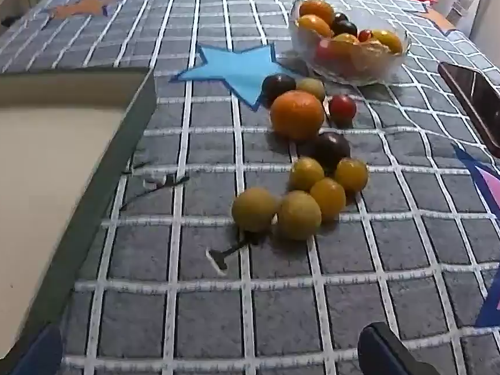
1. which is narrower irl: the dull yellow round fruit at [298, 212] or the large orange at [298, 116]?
The dull yellow round fruit
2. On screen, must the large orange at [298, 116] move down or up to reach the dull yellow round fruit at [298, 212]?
Down
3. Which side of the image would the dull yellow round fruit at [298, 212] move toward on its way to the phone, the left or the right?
Right
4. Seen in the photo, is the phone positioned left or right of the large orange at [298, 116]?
Right
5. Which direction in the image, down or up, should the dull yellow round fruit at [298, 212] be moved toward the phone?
Up
